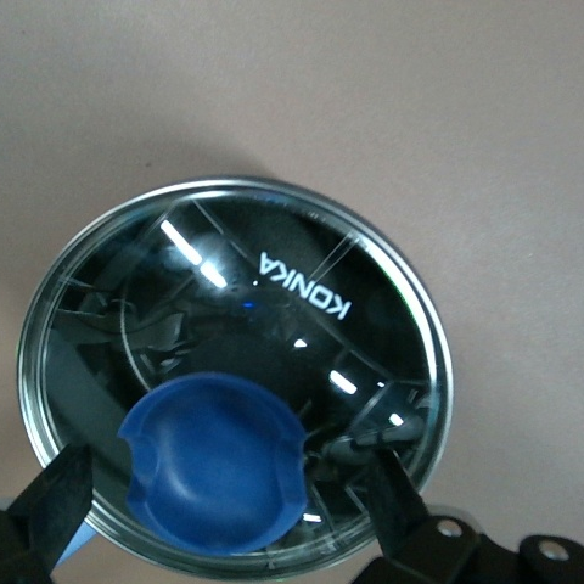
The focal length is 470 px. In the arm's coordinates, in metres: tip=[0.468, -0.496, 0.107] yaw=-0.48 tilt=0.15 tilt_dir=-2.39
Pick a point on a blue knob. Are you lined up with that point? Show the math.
Blue knob: pixel (214, 462)
Going straight down, the gripper lands at: (230, 475)
Error right in the picture ≈ -0.002 m
Error up in the picture ≈ 0.013 m
Picture right, in the arm's axes = (cos(yaw), sin(yaw)) = (cos(-0.48), sin(-0.48)) = (0.887, -0.462)
Picture up, in the arm's axes = (-sin(yaw), cos(yaw)) = (0.462, 0.887)
Move = error right * picture right + error up * picture up = -0.002 * (0.887, -0.462) + 0.013 * (0.462, 0.887) = (0.004, 0.012) m
Goal = tip + move = (0.468, -0.496) + (0.004, 0.012) = (0.472, -0.484) m
Length of the move = sqrt(0.004^2 + 0.012^2) = 0.013 m
Lined up (within 0.02 m)? 0.013 < 0.02, so yes
